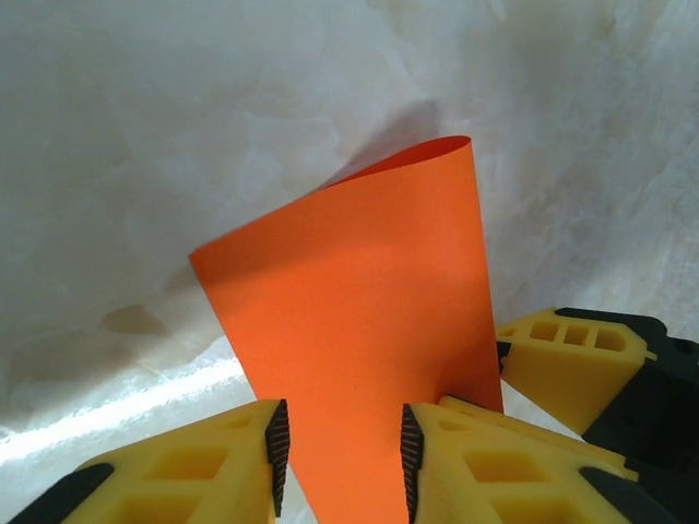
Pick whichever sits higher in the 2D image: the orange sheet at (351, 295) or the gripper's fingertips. the orange sheet at (351, 295)
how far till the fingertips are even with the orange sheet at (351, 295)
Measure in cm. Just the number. 5.0
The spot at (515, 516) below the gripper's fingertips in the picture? yes
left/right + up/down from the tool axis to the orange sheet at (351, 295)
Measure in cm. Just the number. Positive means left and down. [-0.2, -0.3]
